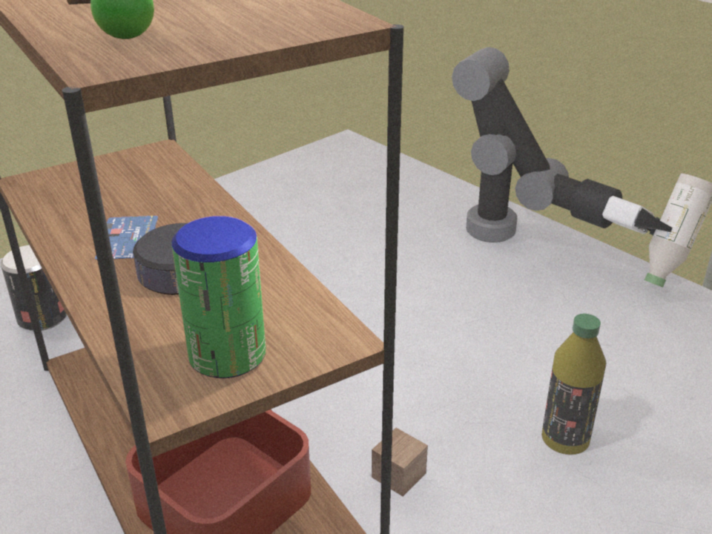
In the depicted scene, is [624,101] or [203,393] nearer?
[203,393]

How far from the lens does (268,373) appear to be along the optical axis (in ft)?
2.27

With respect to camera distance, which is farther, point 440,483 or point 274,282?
point 440,483

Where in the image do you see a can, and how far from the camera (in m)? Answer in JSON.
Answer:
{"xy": [220, 295], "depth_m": 0.636}

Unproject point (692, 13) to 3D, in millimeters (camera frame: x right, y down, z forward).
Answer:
(1954, -1472, 4799)

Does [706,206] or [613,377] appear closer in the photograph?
[613,377]

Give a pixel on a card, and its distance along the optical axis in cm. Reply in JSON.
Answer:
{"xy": [127, 233], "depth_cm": 88.2}

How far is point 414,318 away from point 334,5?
2.307 feet

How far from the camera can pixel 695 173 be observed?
307.3 centimetres

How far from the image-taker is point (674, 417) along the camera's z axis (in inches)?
42.04

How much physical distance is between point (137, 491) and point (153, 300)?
0.23 meters

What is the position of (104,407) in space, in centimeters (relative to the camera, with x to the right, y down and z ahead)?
(-32.4, 18.1, 106.6)

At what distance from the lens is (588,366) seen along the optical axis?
0.94 meters

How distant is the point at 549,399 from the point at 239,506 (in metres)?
0.40

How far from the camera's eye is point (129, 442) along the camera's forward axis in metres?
1.01

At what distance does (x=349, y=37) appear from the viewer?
1.806ft

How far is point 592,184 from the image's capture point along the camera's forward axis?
1.33 m

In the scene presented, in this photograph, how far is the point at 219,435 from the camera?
1.00 metres

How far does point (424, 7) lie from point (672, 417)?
422.7 centimetres
